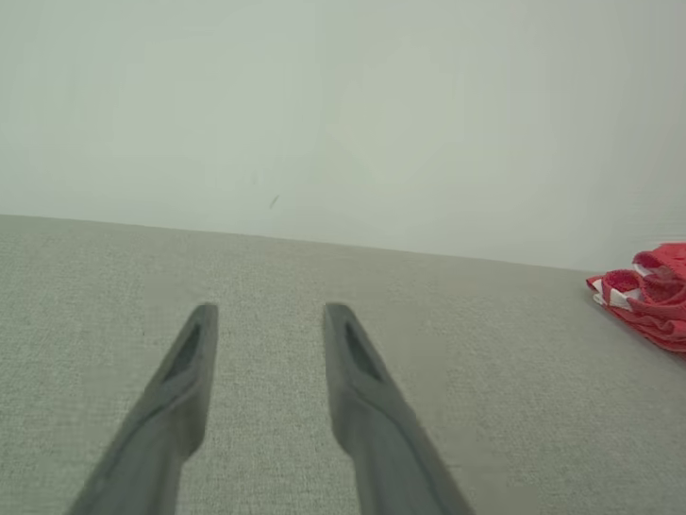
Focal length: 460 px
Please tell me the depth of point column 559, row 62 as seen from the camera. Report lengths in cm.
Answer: Somewhere near 68.1 cm.
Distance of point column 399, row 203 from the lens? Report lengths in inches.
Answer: It's about 27.6 in away.
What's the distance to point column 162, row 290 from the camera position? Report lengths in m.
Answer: Close to 0.349 m.
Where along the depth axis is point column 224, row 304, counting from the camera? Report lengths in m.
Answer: 0.350 m or so.
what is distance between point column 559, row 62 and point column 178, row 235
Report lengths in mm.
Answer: 563 mm or so.
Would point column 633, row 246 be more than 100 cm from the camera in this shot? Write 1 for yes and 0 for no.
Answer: 0
